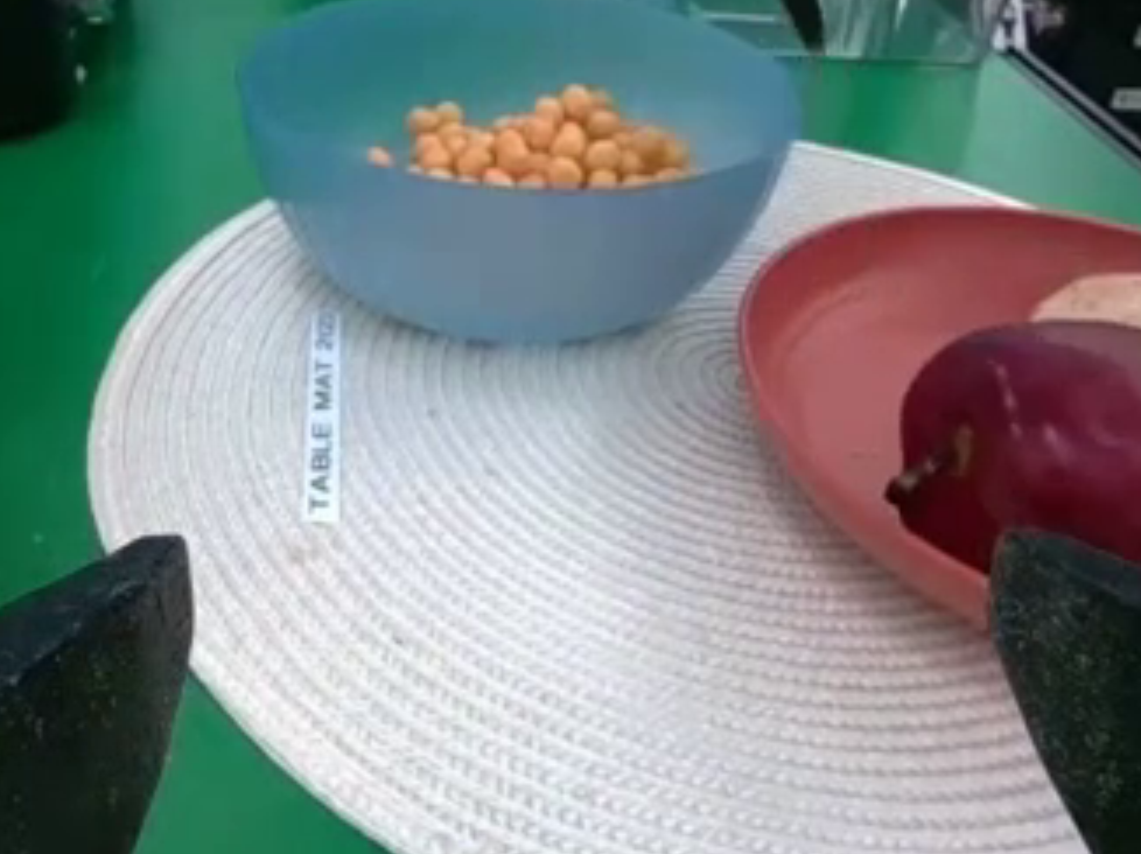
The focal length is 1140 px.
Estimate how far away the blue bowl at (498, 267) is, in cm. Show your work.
Real size ≈ 14.9 cm
Opposite edges: (257, 164), (782, 164)
Apparent size = 782 - 257 = 525 px
Distance = focal length * real size / apparent size = 1140 * 14.9 / 525 = 32.4 cm
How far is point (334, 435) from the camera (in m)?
0.31
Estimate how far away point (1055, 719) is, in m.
0.10
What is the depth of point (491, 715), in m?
0.24
